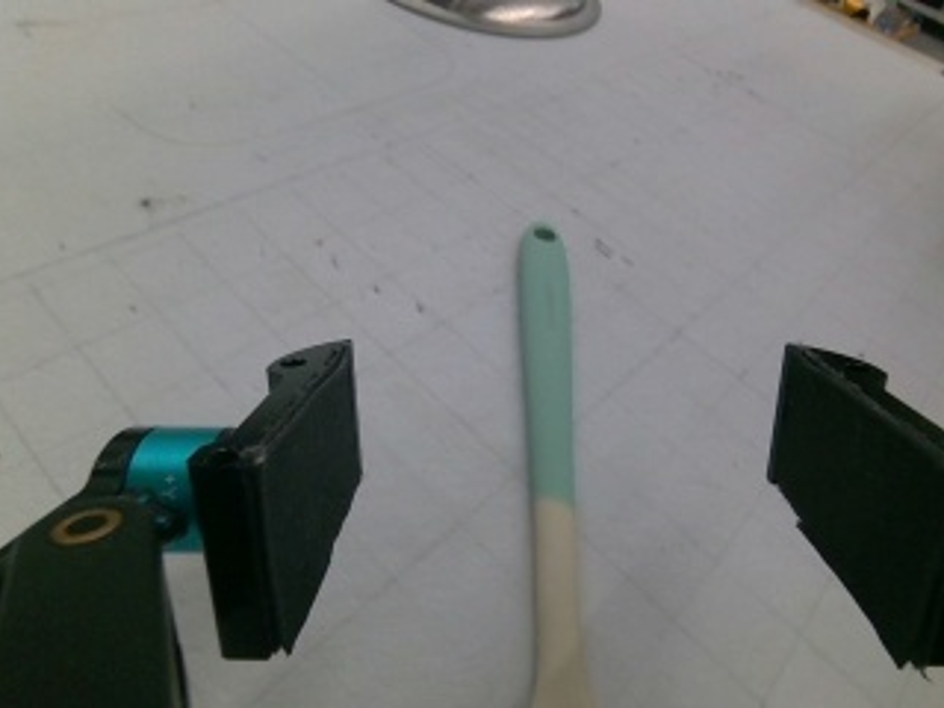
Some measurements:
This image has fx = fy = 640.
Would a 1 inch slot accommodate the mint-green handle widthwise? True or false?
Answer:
true
